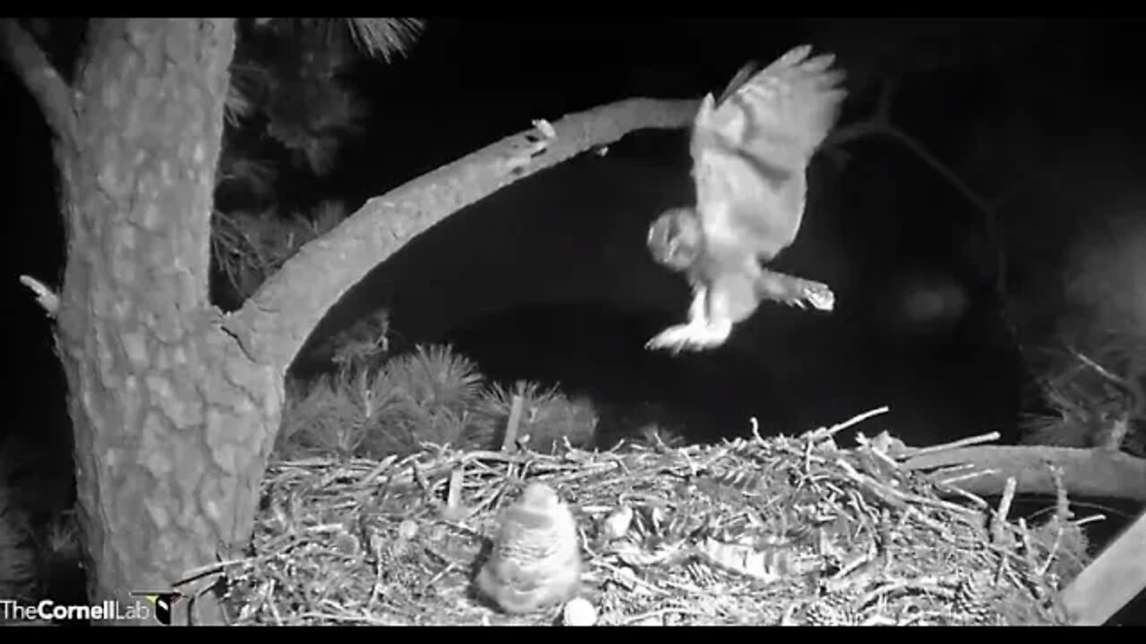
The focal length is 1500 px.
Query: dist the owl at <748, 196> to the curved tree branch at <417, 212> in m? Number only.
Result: 0.79
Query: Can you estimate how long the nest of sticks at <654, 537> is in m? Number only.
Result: 1.66
